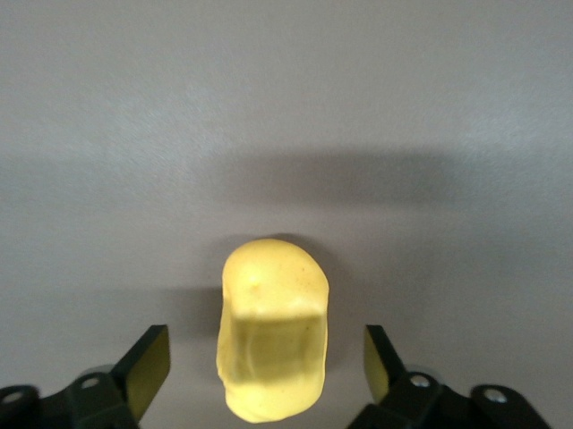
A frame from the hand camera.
Fingertips to the potato seen at (272, 339), what's the distance? Answer in centimetres. Answer: About 0.8 centimetres
